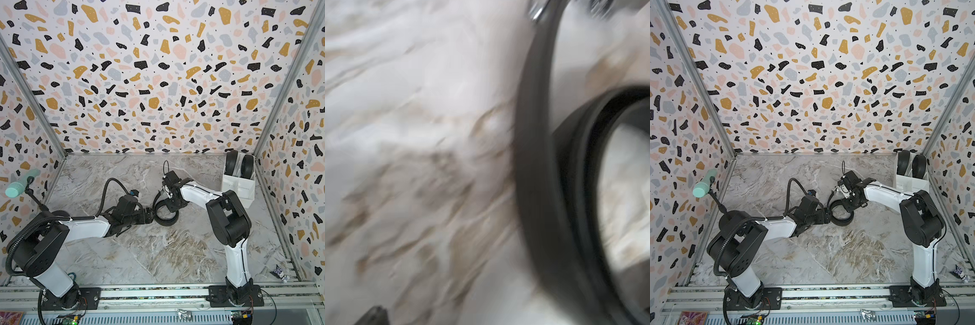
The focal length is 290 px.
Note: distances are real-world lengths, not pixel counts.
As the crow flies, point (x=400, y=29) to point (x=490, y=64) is 4.4 cm.
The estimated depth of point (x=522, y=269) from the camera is 13.1 cm.
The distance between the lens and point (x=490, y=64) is 14.4 cm.
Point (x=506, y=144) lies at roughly 13.9 cm from the camera.
